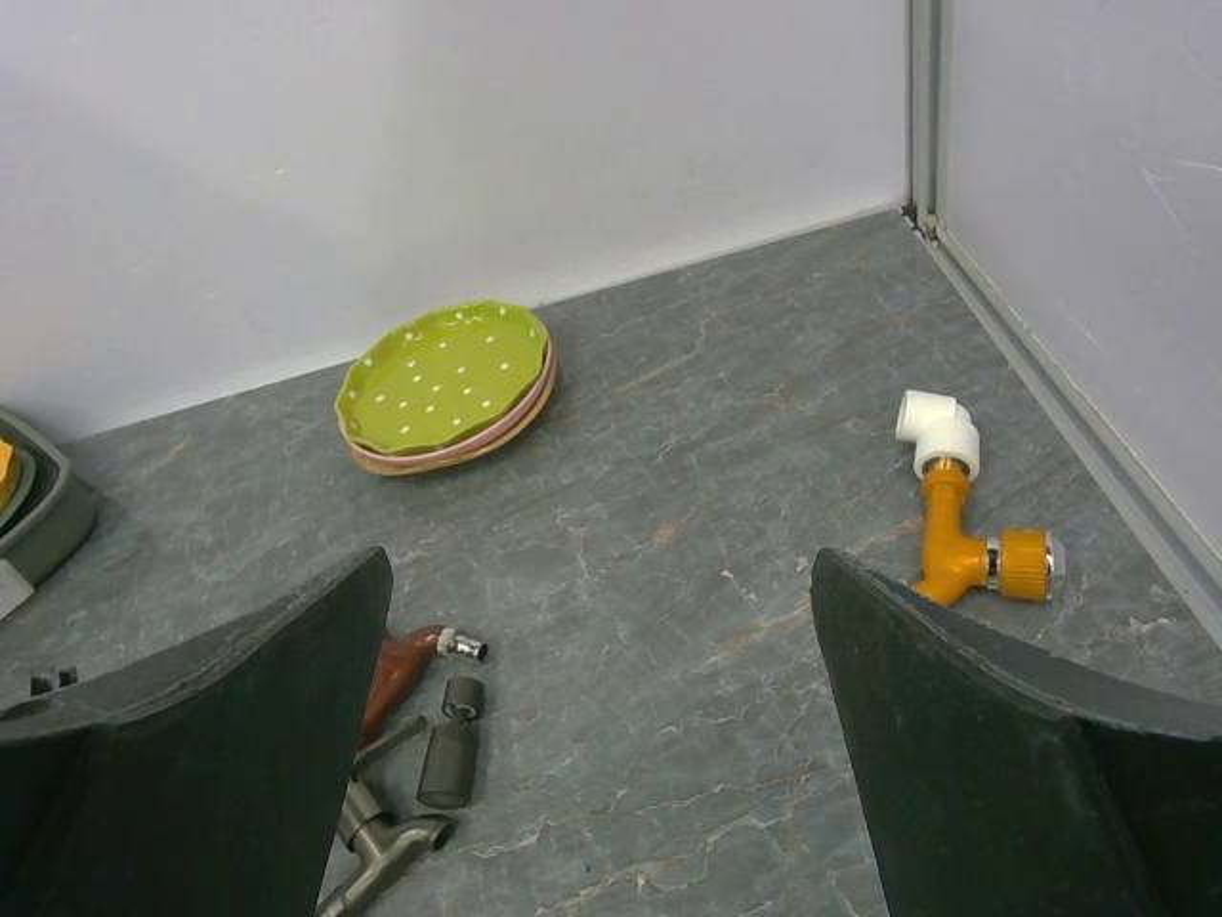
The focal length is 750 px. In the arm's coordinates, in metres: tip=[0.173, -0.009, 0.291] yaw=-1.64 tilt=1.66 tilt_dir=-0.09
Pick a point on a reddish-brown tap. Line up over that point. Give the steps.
Reddish-brown tap: pixel (405, 658)
Spot straight below the gripper: below the image
Offset right in the image ≈ -0.210 m
Offset up in the image ≈ 0.161 m
Image right, in the arm's axes = (cos(yaw), sin(yaw)) = (cos(-1.64), sin(-1.64)) = (-0.069, -0.998)
Image up, in the arm's axes = (-sin(yaw), cos(yaw)) = (0.998, -0.069)
Move = offset right * image right + offset up * image up = -0.210 * (-0.069, -0.998) + 0.161 * (0.998, -0.069) = (0.175, 0.198) m
Target = tip + move = (0.173, -0.009) + (0.175, 0.198) = (0.348, 0.189) m
Length of the move = sqrt(0.175^2 + 0.198^2) = 0.264 m
Already lined up (within 0.02 m)? 0.264 >= 0.02, so no
